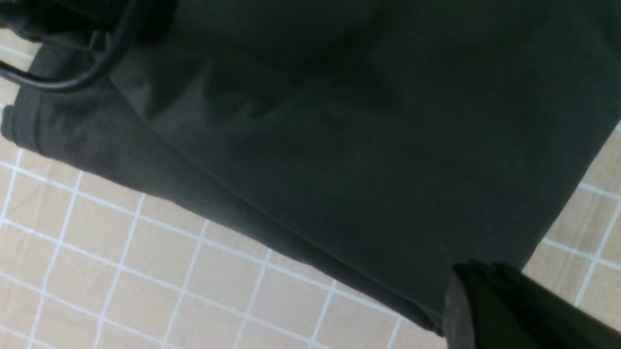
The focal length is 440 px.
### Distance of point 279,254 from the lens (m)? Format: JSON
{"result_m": 0.292}

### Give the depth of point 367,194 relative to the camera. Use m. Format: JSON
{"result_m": 0.270}

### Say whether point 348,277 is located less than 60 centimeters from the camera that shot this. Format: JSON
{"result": true}

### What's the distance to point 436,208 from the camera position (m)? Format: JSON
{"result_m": 0.267}

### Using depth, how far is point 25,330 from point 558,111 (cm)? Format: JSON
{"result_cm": 39.3}

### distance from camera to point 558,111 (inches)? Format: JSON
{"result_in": 10.2}

